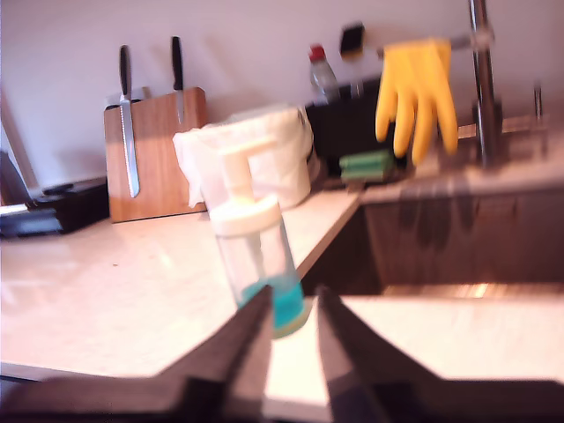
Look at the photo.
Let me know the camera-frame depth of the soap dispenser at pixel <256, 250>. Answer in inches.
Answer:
Somewhere near 12.7 in.
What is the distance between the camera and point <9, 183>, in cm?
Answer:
I'd estimate 106.1 cm.
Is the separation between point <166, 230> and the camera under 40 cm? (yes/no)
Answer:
No.
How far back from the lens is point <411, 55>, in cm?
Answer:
Close to 61.2 cm.
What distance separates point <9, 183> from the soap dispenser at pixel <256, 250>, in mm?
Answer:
1029 mm
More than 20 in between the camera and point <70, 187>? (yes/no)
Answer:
Yes.
